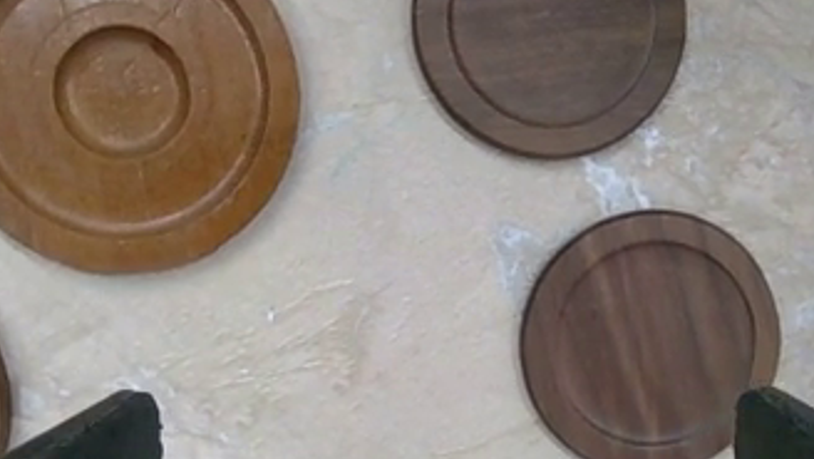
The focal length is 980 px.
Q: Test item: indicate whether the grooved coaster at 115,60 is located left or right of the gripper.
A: left
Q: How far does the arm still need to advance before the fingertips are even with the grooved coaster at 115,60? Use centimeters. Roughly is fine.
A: 17 centimeters
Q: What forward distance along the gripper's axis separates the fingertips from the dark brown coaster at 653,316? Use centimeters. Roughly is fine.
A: 12 centimeters
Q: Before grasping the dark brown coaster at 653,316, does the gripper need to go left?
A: no
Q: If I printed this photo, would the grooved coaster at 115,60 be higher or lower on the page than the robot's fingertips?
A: higher
